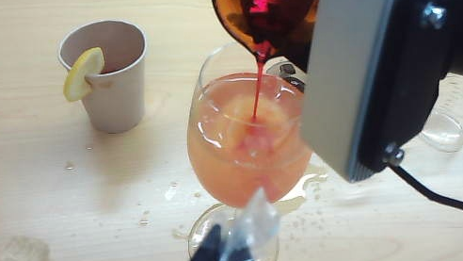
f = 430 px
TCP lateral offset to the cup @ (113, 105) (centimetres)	left: 13.5
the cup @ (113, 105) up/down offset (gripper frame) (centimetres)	down: 14.0
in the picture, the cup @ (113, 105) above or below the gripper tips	above
